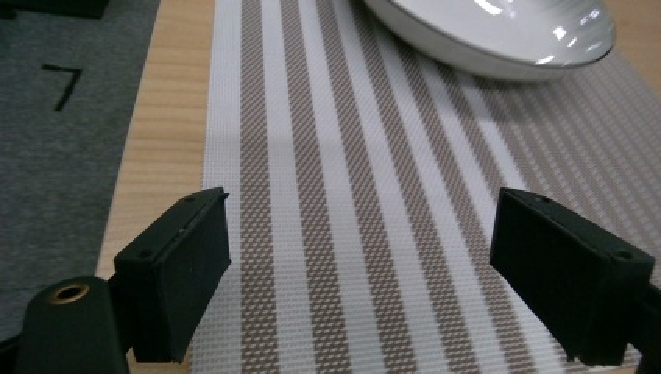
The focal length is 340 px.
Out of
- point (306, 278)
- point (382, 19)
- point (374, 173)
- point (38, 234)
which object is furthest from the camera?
point (38, 234)

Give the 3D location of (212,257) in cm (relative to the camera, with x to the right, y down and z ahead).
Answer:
(-3.0, 1.8, 8.5)

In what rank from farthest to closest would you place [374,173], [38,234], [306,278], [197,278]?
1. [38,234]
2. [374,173]
3. [306,278]
4. [197,278]

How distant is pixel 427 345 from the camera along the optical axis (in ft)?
0.382

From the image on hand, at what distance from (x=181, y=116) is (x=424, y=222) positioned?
0.113 metres

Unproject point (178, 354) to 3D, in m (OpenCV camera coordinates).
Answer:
(-0.031, 0.034, 0.069)

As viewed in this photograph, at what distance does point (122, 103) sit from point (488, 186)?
1.062 m

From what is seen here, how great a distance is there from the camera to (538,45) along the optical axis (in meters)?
0.231

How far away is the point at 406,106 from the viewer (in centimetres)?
17.8

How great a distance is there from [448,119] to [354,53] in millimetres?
64

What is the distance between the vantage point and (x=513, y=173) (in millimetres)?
169

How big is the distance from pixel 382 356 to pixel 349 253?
0.120 feet

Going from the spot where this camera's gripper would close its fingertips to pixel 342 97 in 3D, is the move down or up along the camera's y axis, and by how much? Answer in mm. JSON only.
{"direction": "up", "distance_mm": 53}

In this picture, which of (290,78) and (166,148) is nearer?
(166,148)

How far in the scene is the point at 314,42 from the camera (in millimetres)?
190

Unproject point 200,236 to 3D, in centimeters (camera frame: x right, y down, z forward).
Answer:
(-3.0, 1.1, 7.8)

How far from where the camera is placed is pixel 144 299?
0.208 feet

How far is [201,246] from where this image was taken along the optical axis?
0.079 metres

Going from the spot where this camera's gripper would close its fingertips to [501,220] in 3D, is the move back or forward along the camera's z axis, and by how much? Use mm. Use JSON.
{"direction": "back", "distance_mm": 21}

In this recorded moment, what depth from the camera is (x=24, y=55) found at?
0.969 m

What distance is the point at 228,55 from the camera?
17.0 cm

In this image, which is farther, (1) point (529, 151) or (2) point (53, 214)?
(2) point (53, 214)

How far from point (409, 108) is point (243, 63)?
0.088m

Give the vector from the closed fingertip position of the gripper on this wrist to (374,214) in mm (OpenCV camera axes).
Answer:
(9, 4, 26)

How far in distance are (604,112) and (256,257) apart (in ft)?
0.770

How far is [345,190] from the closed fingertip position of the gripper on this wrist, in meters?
0.030
